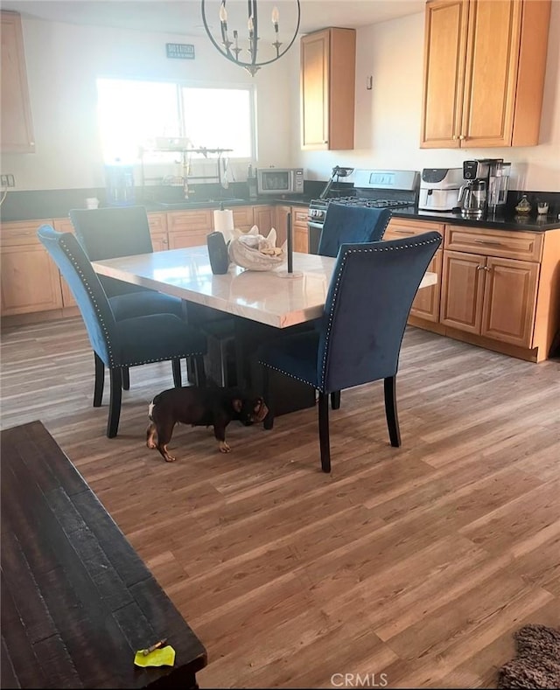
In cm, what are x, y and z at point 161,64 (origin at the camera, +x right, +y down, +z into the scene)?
(-106, -252, 533)

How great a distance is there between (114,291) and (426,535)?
93.5 inches

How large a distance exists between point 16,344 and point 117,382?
1.95m

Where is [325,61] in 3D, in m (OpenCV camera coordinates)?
(0.40, -2.49, 5.20)

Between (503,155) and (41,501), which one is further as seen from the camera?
(503,155)

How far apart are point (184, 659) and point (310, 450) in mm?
1728

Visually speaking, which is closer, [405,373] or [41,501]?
[41,501]

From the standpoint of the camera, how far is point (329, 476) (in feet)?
8.17

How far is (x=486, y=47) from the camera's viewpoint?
384cm

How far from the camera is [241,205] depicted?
18.3 feet

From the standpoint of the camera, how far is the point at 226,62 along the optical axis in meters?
5.66

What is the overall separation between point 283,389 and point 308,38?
3.73 m

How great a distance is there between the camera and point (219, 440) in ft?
8.95

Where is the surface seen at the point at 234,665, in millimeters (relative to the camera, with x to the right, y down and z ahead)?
(-118, 841, 1555)

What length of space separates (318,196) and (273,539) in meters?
4.43

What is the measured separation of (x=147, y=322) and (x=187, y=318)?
0.41 meters

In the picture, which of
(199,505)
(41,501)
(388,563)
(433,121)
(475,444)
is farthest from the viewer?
(433,121)

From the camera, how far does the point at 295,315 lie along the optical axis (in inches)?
86.0

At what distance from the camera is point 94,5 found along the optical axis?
4207 millimetres

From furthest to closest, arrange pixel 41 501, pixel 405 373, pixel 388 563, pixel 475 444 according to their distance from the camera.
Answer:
1. pixel 405 373
2. pixel 475 444
3. pixel 388 563
4. pixel 41 501

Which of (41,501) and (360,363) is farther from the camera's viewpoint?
(360,363)

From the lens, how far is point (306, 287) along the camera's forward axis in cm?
257

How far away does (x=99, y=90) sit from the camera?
203 inches
